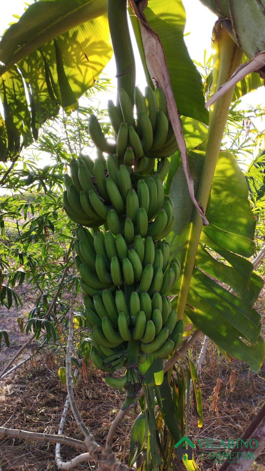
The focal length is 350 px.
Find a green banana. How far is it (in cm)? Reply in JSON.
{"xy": [139, 107], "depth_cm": 105.9}
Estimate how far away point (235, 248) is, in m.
1.479
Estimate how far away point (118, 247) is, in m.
1.069
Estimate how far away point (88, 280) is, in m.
1.098
